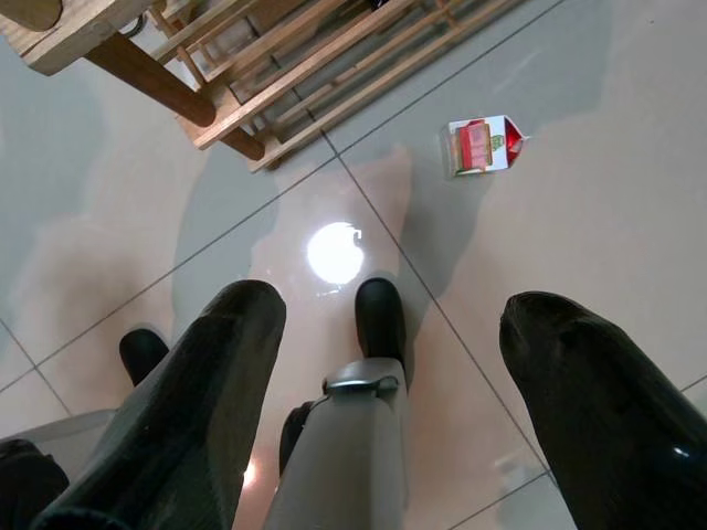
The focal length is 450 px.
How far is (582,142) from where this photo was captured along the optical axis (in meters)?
0.629

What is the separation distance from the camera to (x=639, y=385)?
6.3 cm

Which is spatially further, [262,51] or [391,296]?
[391,296]

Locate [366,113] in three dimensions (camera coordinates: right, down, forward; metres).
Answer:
(0.017, -0.220, 0.650)

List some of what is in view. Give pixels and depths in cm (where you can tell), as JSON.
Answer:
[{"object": "small red-and-white carton", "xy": [481, 147], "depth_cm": 57.1}, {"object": "wooden rack", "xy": [277, 77]}]

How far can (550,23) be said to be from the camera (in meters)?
0.619

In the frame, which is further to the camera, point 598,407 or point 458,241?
point 458,241

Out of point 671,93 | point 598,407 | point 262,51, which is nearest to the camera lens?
point 598,407

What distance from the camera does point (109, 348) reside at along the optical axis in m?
0.708

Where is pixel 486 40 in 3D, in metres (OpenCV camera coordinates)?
(0.190, -0.318, 0.626)

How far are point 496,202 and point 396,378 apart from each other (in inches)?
15.88

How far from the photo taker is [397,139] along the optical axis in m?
0.642

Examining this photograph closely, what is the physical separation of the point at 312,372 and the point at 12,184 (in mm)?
561

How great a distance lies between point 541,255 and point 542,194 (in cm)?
8.9

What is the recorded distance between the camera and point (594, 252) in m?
0.637

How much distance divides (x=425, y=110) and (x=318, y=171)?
182 millimetres

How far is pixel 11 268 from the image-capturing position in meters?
0.701

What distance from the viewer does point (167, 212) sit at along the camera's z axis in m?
0.681
